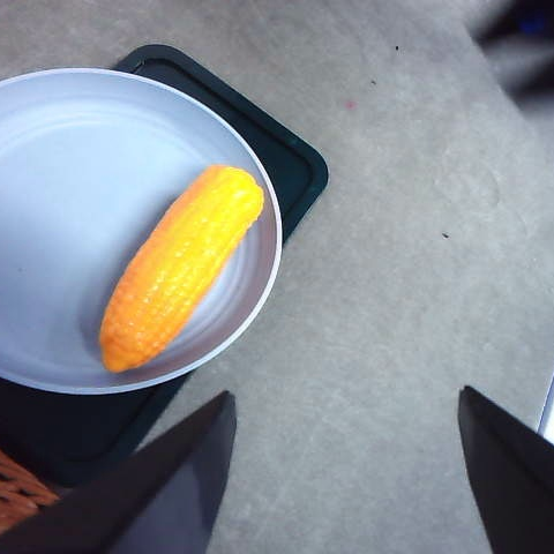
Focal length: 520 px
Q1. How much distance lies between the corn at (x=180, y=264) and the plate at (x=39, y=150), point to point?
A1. 0.126 meters

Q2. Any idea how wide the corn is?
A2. 0.043 meters

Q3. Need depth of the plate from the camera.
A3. 0.325 meters

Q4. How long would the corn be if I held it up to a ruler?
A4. 0.136 meters

